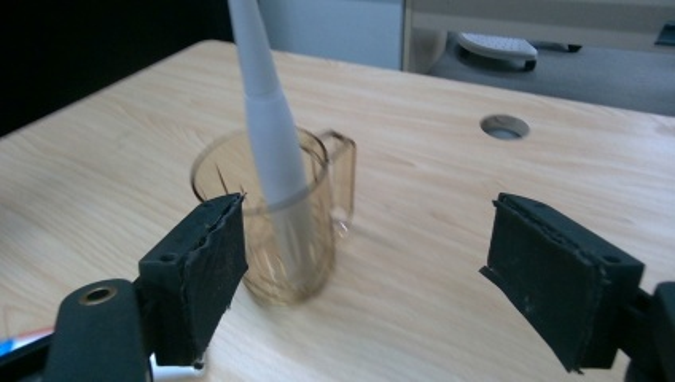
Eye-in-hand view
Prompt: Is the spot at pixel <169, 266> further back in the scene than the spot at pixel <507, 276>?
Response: no

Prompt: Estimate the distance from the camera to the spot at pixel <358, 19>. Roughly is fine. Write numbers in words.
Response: one hundred forty centimetres

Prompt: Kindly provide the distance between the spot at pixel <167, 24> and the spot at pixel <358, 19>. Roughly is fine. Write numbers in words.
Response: seventy-four centimetres

